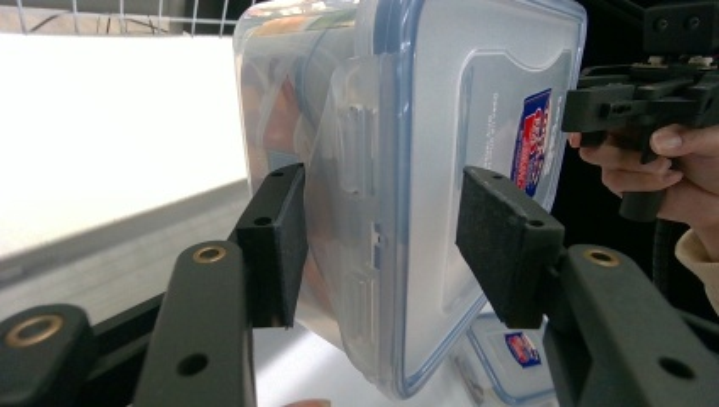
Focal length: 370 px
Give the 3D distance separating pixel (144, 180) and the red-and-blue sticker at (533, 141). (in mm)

about 397 mm

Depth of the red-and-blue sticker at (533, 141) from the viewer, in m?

about 0.20 m

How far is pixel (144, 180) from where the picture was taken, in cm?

about 41 cm

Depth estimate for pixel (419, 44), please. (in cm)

about 9 cm

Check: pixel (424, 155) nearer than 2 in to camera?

nope

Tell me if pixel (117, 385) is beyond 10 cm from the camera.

nope

